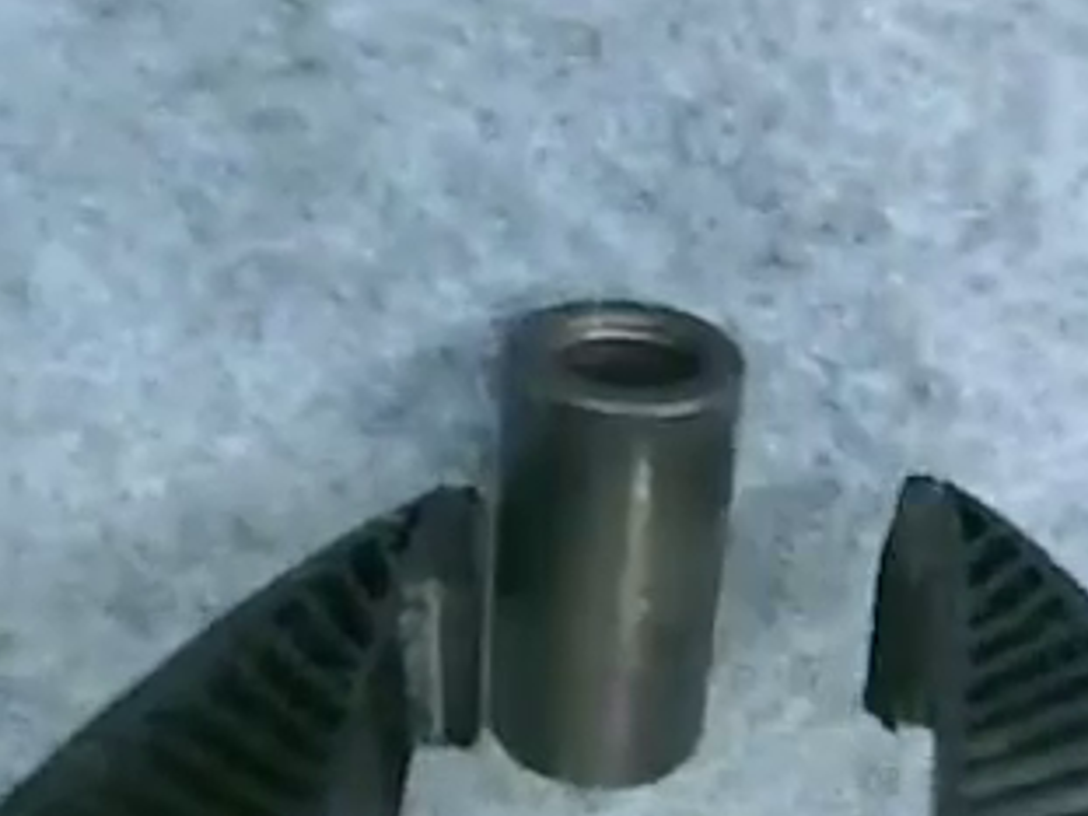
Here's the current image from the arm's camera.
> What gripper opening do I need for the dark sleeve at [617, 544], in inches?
about 0.6 inches
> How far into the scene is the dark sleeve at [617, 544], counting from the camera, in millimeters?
about 106 millimeters
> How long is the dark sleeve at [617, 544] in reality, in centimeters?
about 3.4 centimeters
